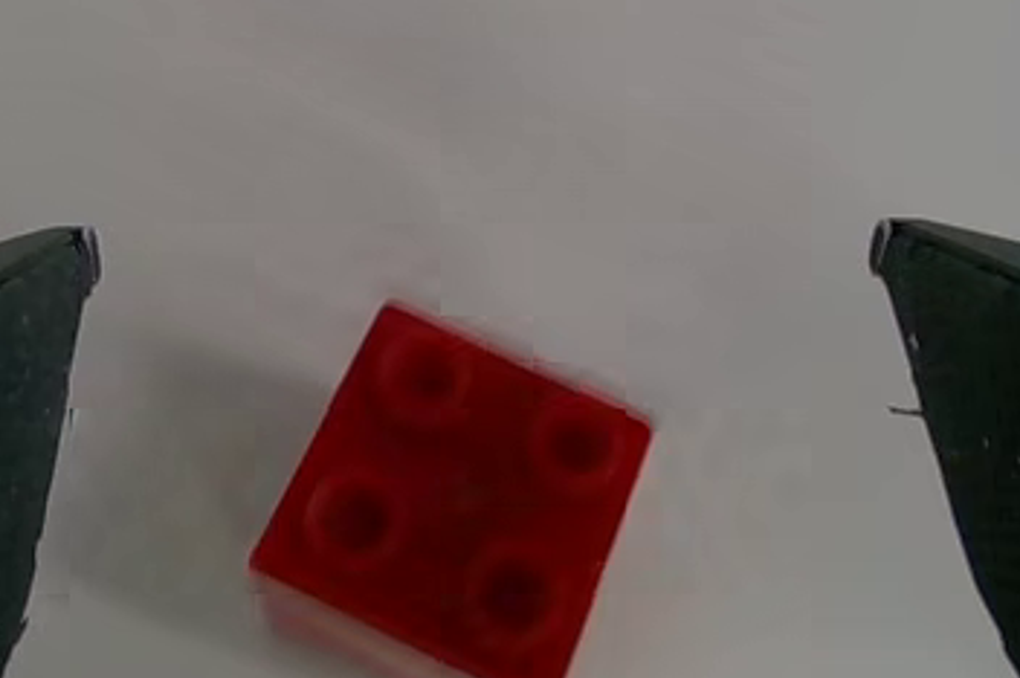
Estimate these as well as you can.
object width the red cube near column 456, row 508: 0.03 meters
camera depth of the red cube near column 456, row 508: 0.11 meters
